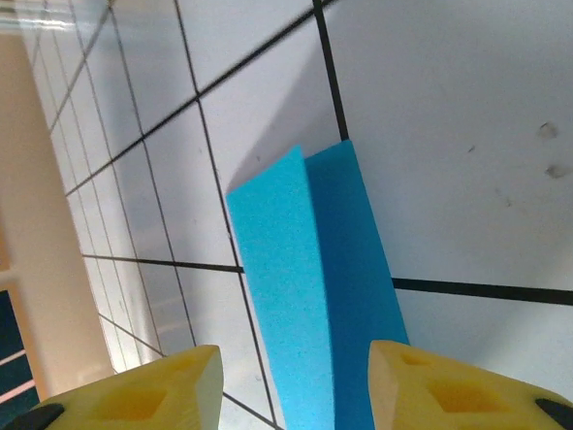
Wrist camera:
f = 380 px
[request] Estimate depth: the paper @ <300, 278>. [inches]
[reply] I'd say 6.7 inches.
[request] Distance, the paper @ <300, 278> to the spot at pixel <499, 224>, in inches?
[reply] About 3.5 inches, straight-line.
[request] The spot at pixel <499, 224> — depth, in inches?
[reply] The spot at pixel <499, 224> sits about 4.1 inches away.
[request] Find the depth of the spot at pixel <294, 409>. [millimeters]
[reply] 203 millimeters, roughly.
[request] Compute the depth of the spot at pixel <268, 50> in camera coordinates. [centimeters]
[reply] Around 16.0 centimeters.
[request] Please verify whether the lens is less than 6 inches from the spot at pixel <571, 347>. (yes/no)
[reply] Yes
